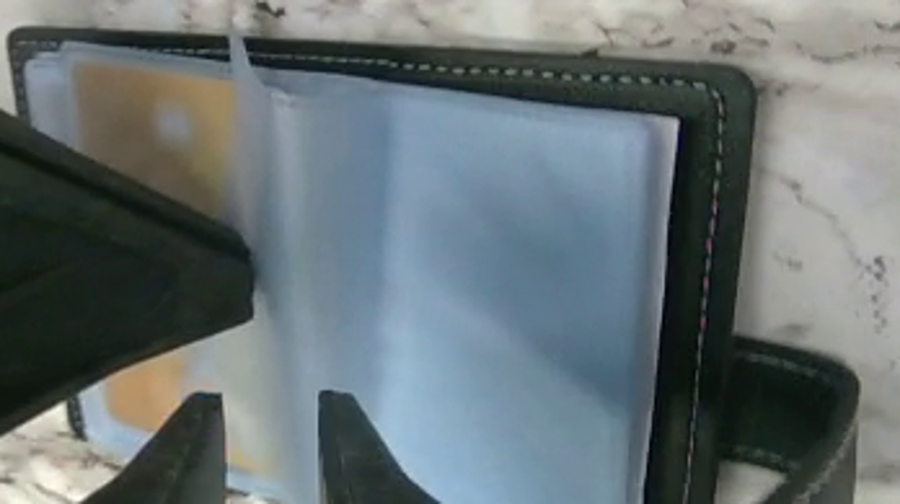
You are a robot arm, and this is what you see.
Question: Which side should I shove the strap at x=790, y=399 from, right or left, so it slides out of the frame across the more distant side edge?
Answer: Right.

Question: With pixel x growing to the right, is the strap at x=790, y=399's x-coordinate larger or smaller than the gripper's in the camera image?
Answer: Larger.

